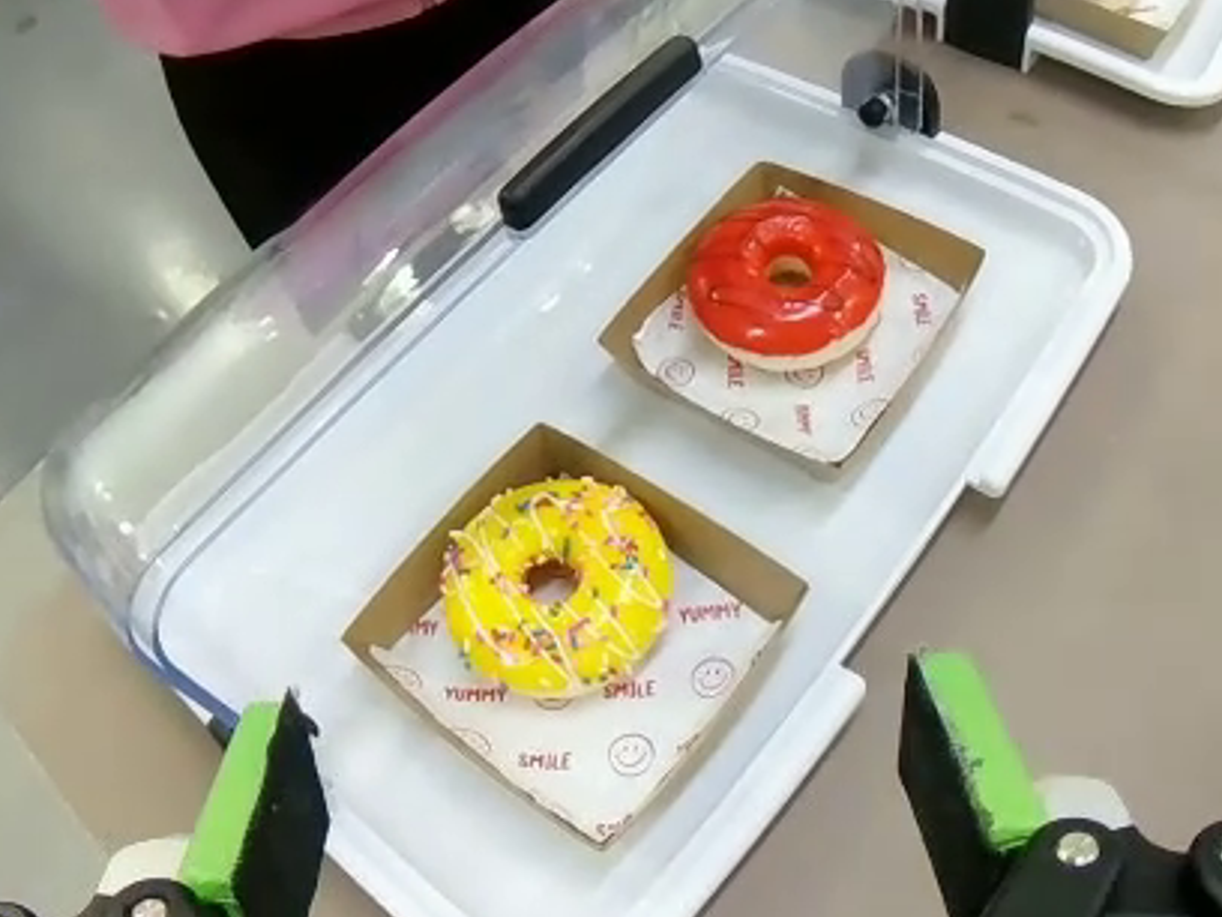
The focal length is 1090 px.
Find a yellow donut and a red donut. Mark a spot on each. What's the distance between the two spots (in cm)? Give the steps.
Yellow donut: pixel (582, 531), depth ≈ 43.2 cm
Red donut: pixel (789, 277), depth ≈ 52.4 cm
Difference in the image plane ≈ 15.0 cm
Depth difference = 52.4 - 43.2 = 9.2 cm
Total distance = sqrt(difference in the image plane^2 + depth difference^2) = sqrt(15.0^2 + 9.2^2) = 17.6 cm
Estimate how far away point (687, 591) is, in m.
0.444
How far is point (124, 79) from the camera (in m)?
2.436
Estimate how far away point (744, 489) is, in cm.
46.8
